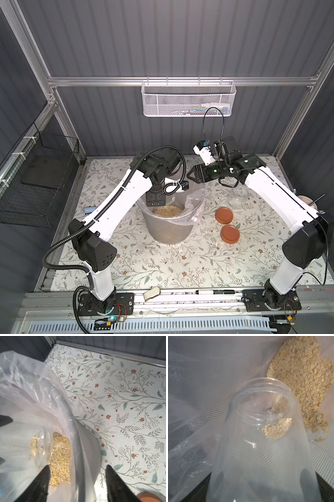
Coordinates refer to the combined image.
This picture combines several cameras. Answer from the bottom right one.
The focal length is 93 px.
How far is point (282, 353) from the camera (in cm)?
21.6
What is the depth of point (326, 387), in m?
0.196
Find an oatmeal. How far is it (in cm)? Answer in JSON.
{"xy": [303, 378], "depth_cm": 20.2}
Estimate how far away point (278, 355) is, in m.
0.223
